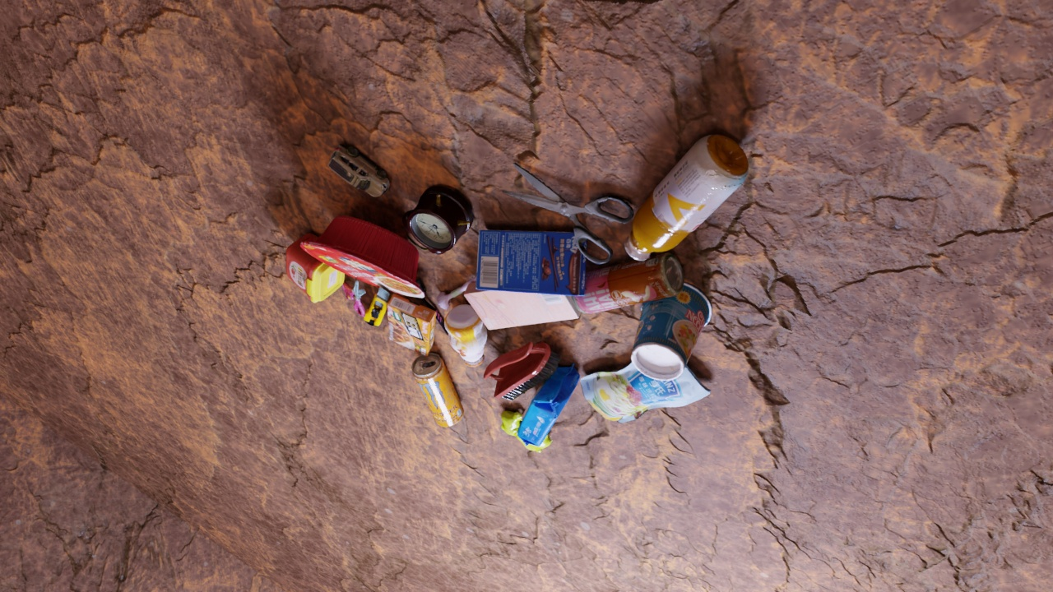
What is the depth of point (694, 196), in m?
0.847
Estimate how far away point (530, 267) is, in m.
1.021
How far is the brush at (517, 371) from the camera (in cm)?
121.9
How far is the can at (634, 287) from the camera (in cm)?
100.7
